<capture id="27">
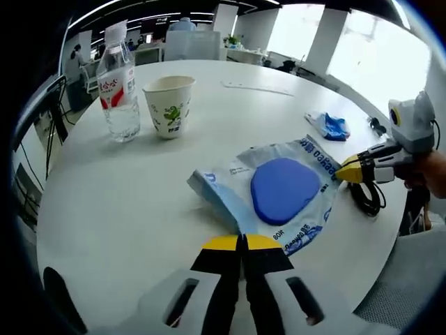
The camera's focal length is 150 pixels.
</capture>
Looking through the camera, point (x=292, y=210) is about 5.9 in away.
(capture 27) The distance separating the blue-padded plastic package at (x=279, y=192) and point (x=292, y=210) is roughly 1.0 in.
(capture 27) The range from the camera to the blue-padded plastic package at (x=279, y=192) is 6.3 in.
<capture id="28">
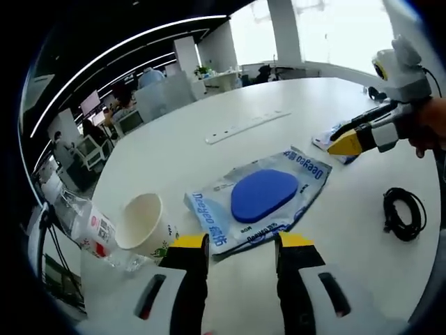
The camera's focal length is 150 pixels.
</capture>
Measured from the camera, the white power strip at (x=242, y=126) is 16.6 in away.
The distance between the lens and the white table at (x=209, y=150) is 13.8 in.
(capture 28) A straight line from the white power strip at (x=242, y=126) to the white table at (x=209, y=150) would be 5.4 in long.
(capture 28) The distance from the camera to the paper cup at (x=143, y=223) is 6.0 in.
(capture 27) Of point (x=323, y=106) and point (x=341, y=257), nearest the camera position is point (x=341, y=257).
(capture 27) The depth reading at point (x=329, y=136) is 12.1 in.
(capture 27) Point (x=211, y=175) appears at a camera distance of 5.4 in.
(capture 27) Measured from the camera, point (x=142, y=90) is 12.4 in away.
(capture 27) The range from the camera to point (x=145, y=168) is 6.4 in.
